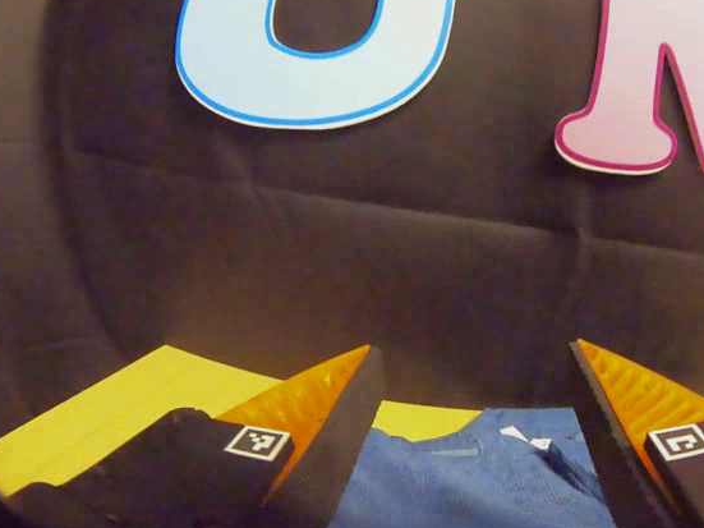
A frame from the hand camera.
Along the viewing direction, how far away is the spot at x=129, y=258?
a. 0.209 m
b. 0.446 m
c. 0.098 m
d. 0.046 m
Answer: b.
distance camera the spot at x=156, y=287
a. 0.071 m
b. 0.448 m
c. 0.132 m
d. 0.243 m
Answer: b.
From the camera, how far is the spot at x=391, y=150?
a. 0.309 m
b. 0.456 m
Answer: a.
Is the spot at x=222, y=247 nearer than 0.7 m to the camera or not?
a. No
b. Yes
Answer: b.
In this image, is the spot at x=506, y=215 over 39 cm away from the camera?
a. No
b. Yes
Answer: a.
